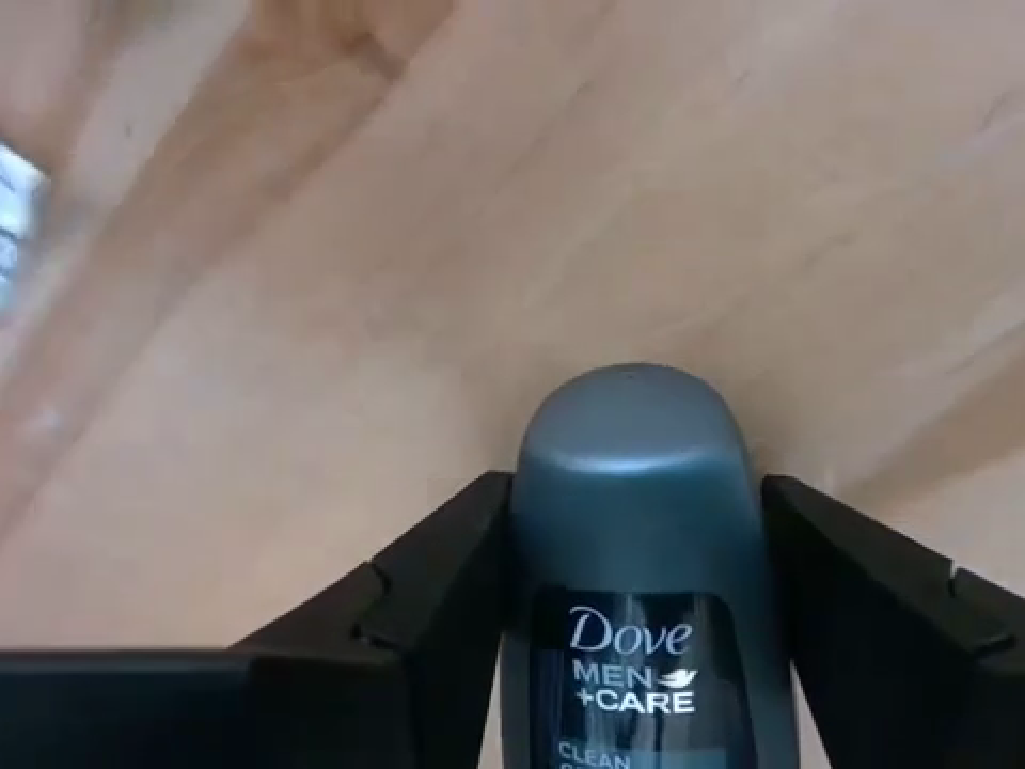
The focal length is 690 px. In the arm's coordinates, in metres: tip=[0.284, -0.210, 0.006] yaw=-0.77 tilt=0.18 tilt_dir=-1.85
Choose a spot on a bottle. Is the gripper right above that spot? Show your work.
Bottle: at (633, 558)
Spot straight below the gripper: (631, 511)
Gap right in the image ≈ -0.005 m
Gap up in the image ≈ 0.014 m (measured in the arm's xy plane; from this camera angle, the point appears below the landing spot)
Image right, in the arm's axes = (cos(yaw), sin(yaw)) = (cos(-0.77), sin(-0.77)) = (0.718, -0.696)
Image up, in the arm's axes = (-sin(yaw), cos(yaw)) = (0.696, 0.718)
Move = gap right · image right + gap up · image up = -0.005 · (0.718, -0.696) + 0.014 · (0.696, 0.718) = (0.006, 0.014) m
New position = tip + move = (0.284, -0.210) + (0.006, 0.014) = (0.290, -0.196) m
Distance to move = √(0.006² + 0.014²) = 0.015 m
Lined up (within 0.02 m)? 0.015 < 0.02, so yes
